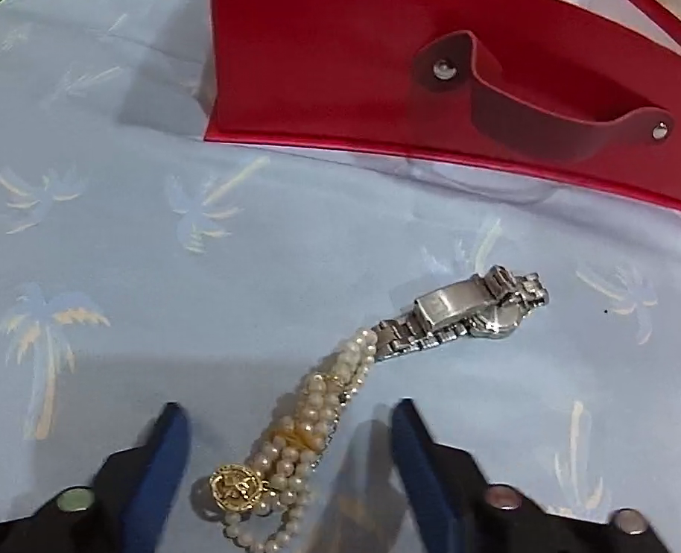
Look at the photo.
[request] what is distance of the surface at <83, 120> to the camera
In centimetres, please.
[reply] 19.7
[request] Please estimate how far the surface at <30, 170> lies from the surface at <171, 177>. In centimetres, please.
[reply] 7.2
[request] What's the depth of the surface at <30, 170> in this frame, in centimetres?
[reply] 17.1
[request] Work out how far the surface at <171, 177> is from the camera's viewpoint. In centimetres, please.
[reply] 17.9
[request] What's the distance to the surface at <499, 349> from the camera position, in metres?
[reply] 0.153
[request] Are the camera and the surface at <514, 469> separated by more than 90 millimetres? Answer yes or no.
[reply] Yes.
